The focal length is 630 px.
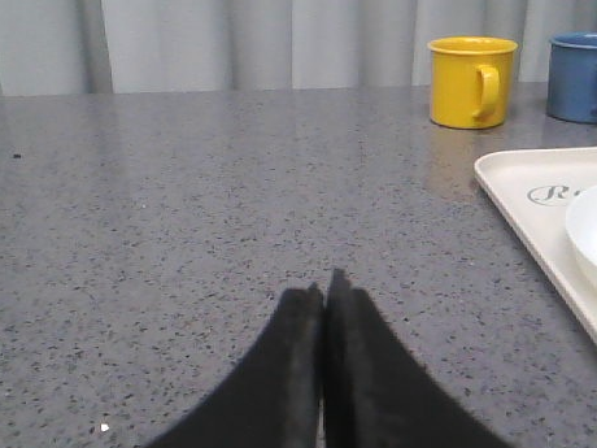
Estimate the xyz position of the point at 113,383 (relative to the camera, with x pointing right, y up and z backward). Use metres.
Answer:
(-0.072, -0.062, -0.258)

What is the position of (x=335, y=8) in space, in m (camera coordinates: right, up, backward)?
(0.039, 0.230, -0.668)

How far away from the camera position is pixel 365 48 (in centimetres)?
69.6

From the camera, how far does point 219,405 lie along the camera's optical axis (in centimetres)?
7.9

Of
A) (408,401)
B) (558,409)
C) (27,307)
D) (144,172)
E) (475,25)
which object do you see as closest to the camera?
(408,401)

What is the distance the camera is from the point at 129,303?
312 millimetres

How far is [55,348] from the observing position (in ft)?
0.921

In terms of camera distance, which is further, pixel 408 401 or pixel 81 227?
pixel 81 227

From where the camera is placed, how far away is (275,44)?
27.30 inches

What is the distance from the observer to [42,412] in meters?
0.245

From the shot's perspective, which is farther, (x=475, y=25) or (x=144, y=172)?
(x=475, y=25)

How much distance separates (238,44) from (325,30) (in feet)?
0.320

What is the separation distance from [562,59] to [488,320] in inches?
14.09

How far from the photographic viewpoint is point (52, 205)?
42.7 centimetres

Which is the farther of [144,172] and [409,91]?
[409,91]

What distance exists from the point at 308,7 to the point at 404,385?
635 millimetres

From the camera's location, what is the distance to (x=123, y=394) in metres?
0.252

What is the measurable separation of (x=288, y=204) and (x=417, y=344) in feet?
0.541

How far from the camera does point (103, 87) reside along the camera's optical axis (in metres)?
0.725

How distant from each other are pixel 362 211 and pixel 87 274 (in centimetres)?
16.3

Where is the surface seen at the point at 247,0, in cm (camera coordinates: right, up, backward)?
(-5.5, 23.9, -67.5)

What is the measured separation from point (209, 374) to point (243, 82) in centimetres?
50.6

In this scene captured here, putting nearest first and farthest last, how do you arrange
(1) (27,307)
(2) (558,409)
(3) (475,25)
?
1. (2) (558,409)
2. (1) (27,307)
3. (3) (475,25)
